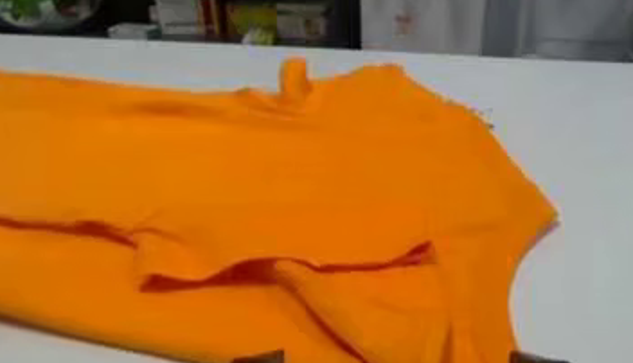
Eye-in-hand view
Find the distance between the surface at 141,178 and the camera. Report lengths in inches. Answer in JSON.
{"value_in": 16.5}

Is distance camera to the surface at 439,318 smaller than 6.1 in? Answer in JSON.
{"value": false}

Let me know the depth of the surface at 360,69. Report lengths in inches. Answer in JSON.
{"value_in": 22.0}

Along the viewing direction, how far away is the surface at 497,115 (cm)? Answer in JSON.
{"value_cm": 48.0}

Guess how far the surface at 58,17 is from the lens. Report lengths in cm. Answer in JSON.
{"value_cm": 179.6}

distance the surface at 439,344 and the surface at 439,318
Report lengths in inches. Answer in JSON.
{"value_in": 0.8}

